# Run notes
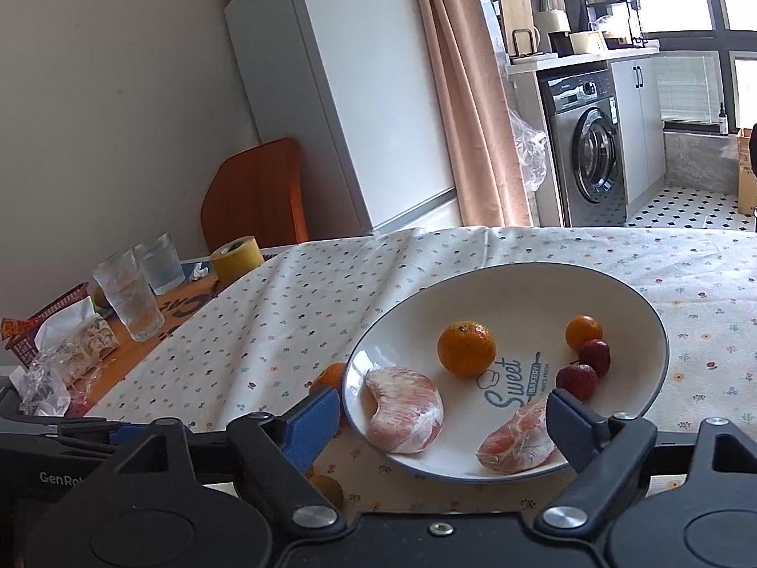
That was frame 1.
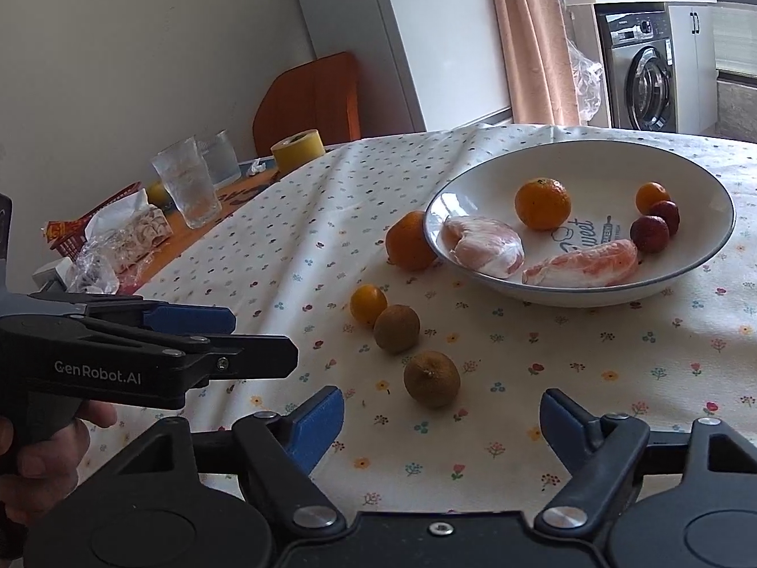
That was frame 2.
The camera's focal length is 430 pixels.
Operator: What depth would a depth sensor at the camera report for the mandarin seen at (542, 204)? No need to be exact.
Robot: About 28 centimeters.
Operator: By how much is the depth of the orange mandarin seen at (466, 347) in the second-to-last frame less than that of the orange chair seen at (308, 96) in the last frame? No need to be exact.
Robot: 89 centimeters.
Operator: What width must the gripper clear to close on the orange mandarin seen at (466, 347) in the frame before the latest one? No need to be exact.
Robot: About 4 centimeters.
